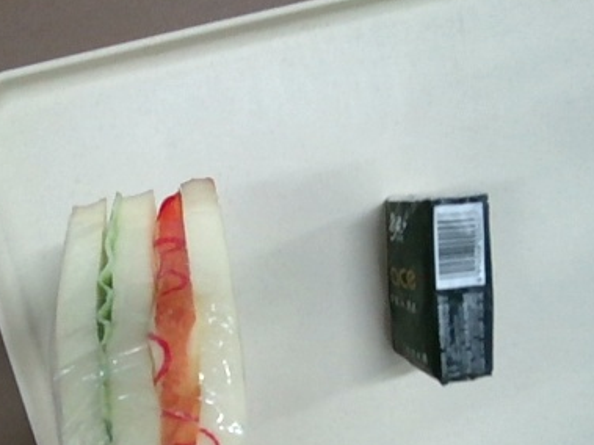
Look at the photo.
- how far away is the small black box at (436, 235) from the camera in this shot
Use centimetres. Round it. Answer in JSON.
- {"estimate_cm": 24}
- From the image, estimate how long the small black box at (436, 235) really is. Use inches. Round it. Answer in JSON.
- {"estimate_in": 3}
